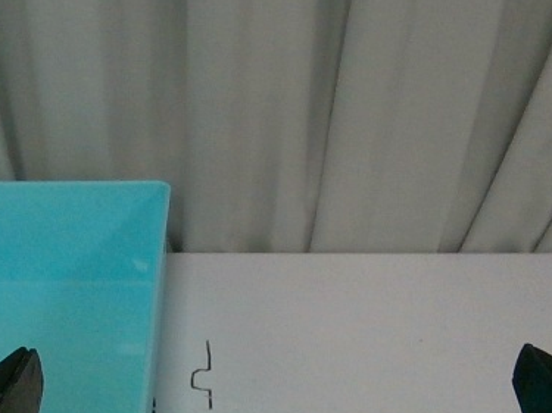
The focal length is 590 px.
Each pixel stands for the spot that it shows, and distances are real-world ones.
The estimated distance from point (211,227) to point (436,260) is 22.9 cm.
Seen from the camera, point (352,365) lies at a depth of 46.4 cm.
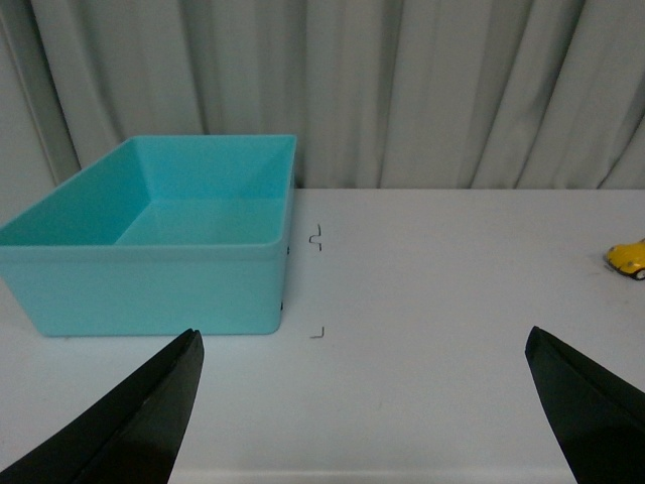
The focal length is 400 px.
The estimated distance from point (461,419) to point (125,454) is 31.5 cm.
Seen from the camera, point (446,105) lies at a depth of 57.5 cm.
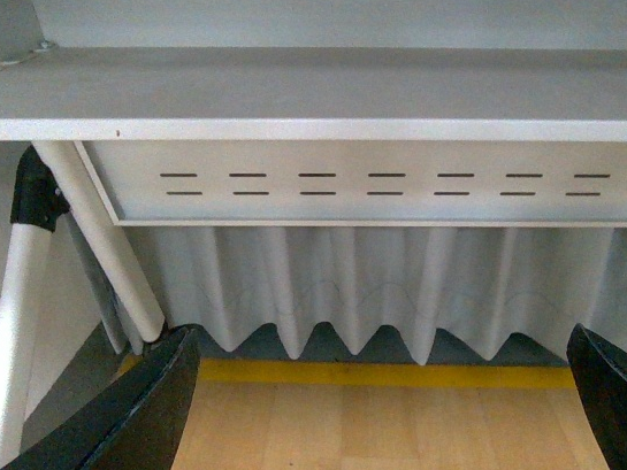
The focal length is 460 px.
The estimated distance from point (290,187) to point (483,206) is 24.5 cm.
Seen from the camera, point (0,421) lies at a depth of 45.7 cm.
